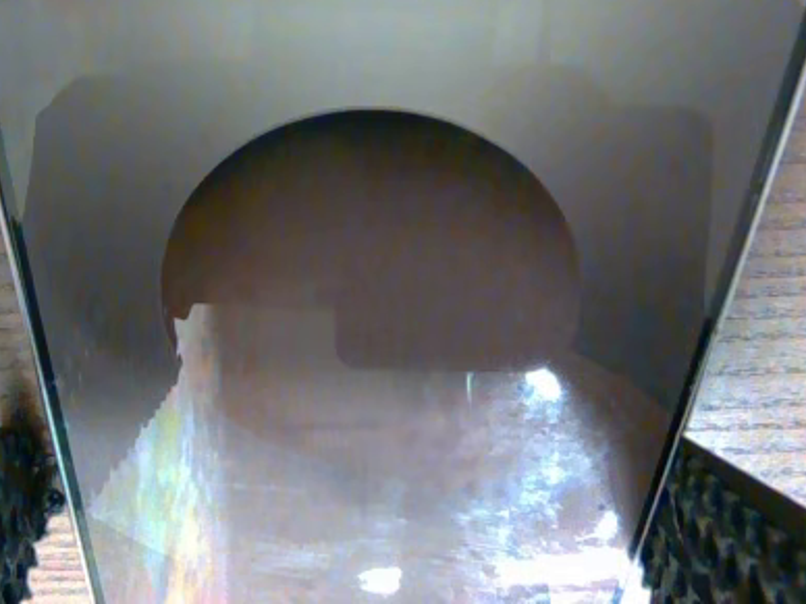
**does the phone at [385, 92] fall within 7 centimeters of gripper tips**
Yes.

